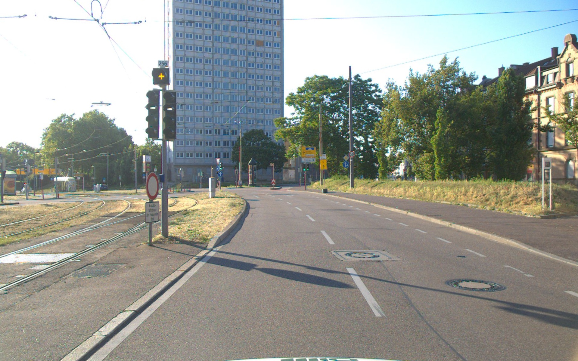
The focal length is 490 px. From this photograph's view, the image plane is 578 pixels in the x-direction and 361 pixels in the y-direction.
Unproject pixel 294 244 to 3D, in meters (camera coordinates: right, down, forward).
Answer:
(0.02, 1.50, 11.46)

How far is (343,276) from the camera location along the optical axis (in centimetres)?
773

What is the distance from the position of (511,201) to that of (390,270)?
1493 cm

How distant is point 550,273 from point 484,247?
299cm

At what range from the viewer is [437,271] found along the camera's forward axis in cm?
826

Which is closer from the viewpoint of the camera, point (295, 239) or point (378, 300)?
point (378, 300)

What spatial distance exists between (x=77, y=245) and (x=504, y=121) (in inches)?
1553

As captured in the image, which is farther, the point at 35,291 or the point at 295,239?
the point at 295,239

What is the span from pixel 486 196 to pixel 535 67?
49.6 m

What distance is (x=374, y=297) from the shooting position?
6414 mm

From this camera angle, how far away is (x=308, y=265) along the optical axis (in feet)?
28.5

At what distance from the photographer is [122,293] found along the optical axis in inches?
255

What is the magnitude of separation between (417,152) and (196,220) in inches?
1277

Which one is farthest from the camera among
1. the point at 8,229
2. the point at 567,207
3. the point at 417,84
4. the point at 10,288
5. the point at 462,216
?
the point at 417,84

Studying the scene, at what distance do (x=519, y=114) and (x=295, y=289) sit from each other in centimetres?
4018

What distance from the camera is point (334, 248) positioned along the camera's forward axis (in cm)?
1085

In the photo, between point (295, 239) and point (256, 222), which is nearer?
point (295, 239)

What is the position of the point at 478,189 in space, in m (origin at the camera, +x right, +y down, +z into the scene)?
(9.46, 0.56, 24.91)

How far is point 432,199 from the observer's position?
27.2 metres

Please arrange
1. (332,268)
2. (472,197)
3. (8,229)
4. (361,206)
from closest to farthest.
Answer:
(332,268), (8,229), (472,197), (361,206)

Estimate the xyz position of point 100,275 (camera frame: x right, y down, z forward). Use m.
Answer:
(-3.11, 1.49, 7.82)

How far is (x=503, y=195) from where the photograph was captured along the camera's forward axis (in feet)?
72.8

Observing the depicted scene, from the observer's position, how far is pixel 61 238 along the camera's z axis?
12.7 meters
